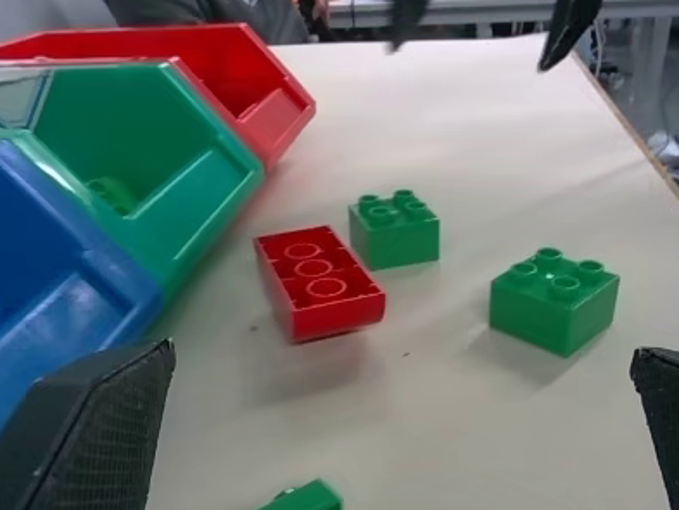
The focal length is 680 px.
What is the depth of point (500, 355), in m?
0.232
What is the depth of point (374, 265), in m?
0.288
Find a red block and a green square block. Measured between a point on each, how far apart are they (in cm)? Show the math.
Red block: pixel (320, 291), depth ≈ 24.0 cm
Green square block: pixel (552, 303), depth ≈ 22.3 cm
Gap in the image plane ≈ 7.7 cm
Depth gap = 24.0 - 22.3 = 1.7 cm
Straight-line distance = √(gap in the image plane² + depth gap²) = √(7.7² + 1.7²) = 7.9 cm
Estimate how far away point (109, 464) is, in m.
0.076
